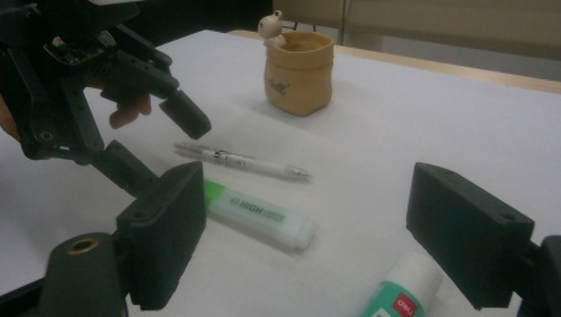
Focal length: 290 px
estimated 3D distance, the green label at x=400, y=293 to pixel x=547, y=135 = 26.3 cm
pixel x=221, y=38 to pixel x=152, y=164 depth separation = 30.8 cm
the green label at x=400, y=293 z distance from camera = 14.6 cm
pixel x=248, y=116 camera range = 34.7 cm
